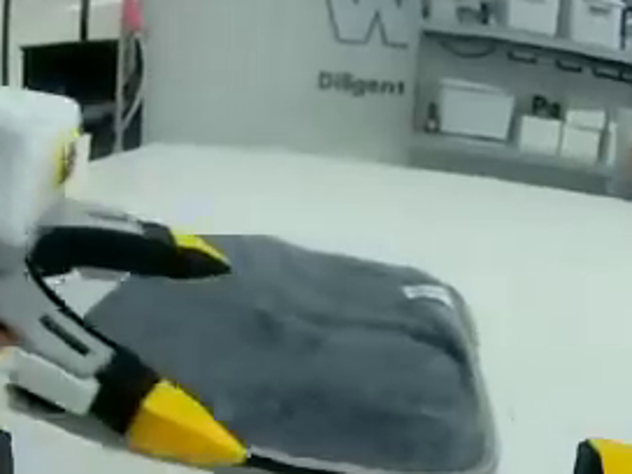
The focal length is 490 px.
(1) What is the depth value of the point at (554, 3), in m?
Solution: 1.895 m.
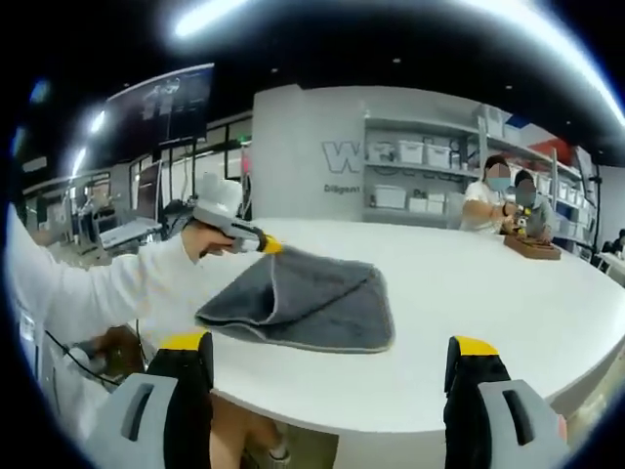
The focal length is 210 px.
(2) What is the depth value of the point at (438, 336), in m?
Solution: 0.292 m.
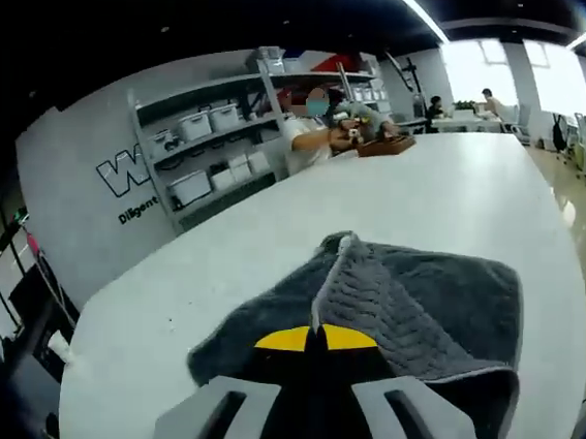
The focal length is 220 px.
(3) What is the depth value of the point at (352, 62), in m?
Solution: 4.172 m.
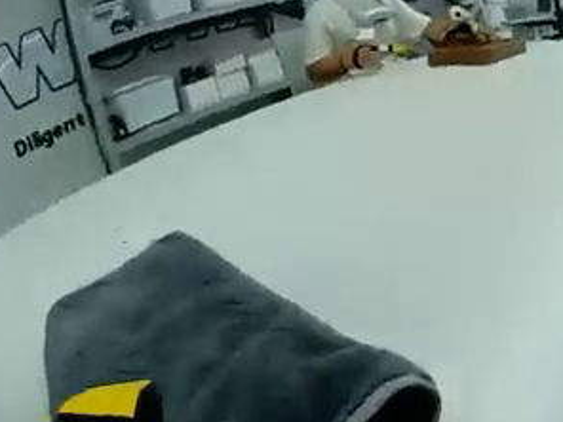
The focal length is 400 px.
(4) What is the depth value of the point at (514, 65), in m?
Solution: 0.953 m.
